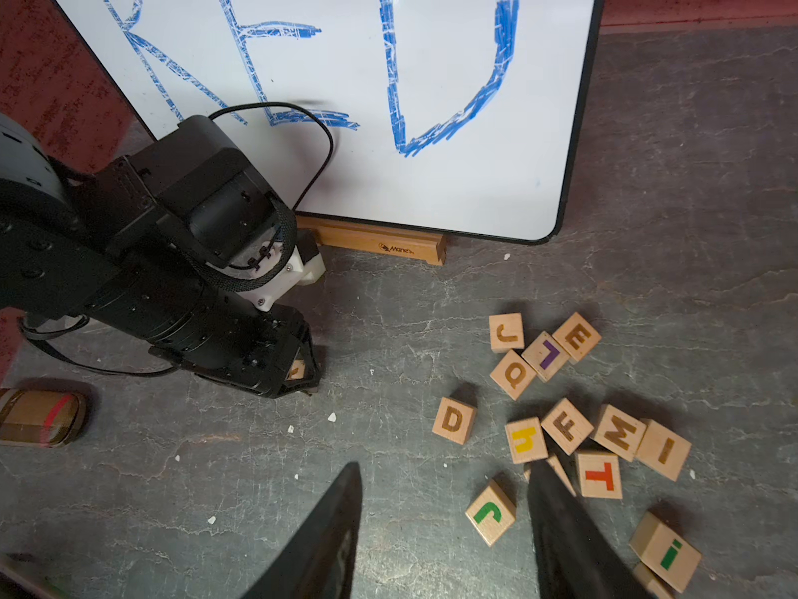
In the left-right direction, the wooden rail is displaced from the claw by 5.9 centimetres left.
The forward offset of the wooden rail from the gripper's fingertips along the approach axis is 25.1 centimetres.
